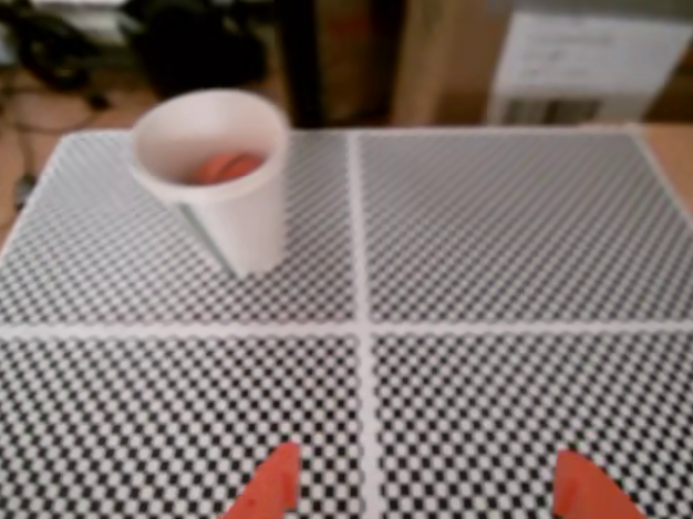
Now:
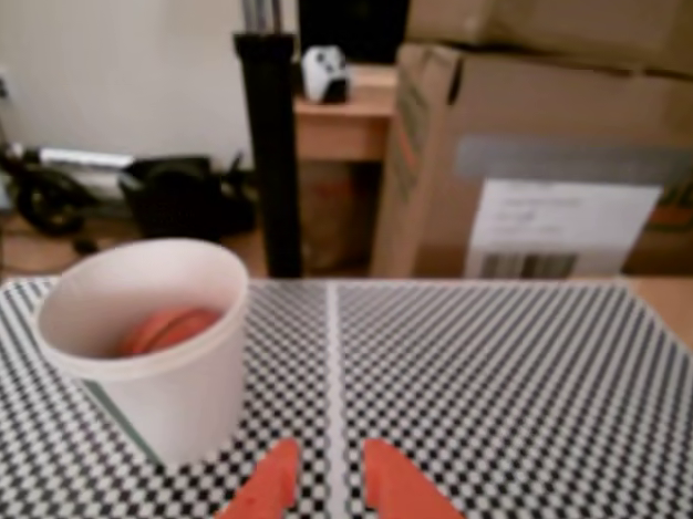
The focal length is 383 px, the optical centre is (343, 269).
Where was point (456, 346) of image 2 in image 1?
[465, 191]
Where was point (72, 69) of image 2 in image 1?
out of view
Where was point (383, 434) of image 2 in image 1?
[397, 258]
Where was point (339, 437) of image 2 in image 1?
[362, 260]
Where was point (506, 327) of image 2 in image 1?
[513, 173]
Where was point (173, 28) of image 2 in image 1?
out of view
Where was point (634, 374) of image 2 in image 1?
[620, 214]
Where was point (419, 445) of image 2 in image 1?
[425, 265]
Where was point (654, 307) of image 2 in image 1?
[658, 155]
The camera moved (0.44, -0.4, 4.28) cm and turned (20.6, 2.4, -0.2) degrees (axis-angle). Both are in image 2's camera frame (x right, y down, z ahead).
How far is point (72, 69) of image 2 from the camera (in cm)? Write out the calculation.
Same point in image 1: out of view, so can't triangulate
Depth by eye: about 100.5 cm
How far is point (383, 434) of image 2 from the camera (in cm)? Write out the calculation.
Same point in image 1: (397, 258)
Lens distortion: small
With the camera's turn undone = (397, 258) rotated by (-20.6, -2.4, 0.2) degrees = (383, 400)
Shift in y = 400 - 434 = -34 px
Pixels from centre = 400 - 269 = 131 px
Depth = (focal length * move down - pixels from centre * move ahead) / shift = (383 * (-0.4) - 131 * 4.28) / (-34) = (-153.2 - 560.68) / (-34) = -713.88 / (-34) = 21.0 cm
